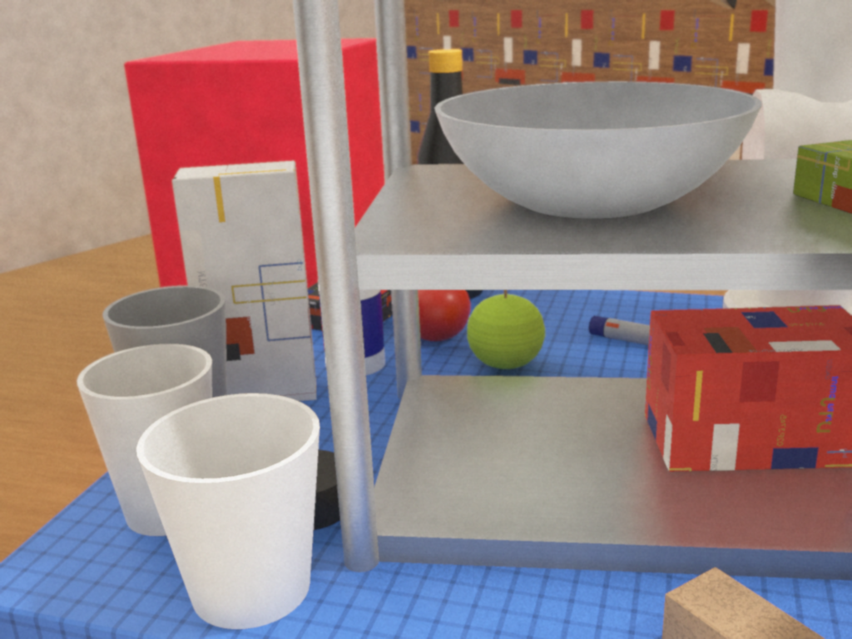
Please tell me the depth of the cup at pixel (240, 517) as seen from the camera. 406 millimeters, roughly.
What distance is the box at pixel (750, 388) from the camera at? The depth is 504 millimeters.
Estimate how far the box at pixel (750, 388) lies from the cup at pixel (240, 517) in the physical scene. Straight line: 293 millimeters.
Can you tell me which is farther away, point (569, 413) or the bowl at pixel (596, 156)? Point (569, 413) is further away.
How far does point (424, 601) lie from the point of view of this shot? Roughly 455 millimeters from the viewpoint.
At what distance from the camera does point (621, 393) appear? I'd say 623 millimeters.
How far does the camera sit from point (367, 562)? Estimated at 477 millimeters.
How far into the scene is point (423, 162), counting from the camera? About 817 millimeters.
